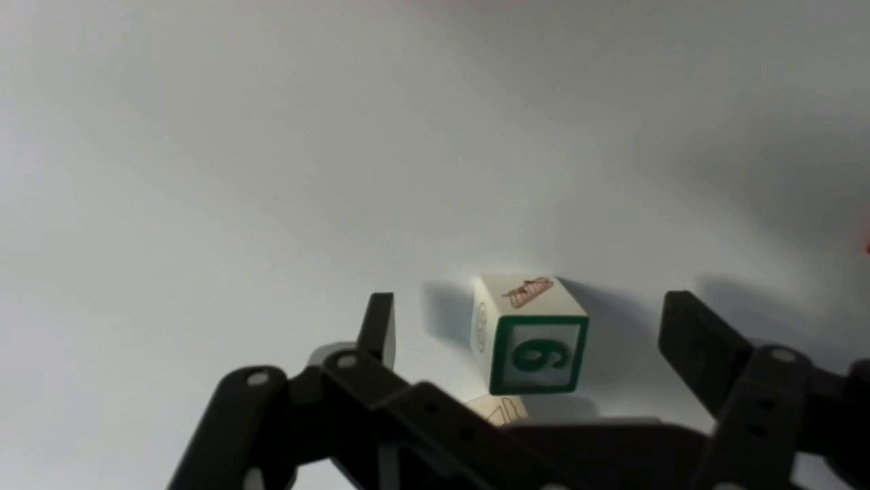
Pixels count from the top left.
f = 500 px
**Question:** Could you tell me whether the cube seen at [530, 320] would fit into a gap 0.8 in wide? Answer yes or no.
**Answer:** No.

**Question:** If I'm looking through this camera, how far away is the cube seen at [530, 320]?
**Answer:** Approx. 16.3 cm.

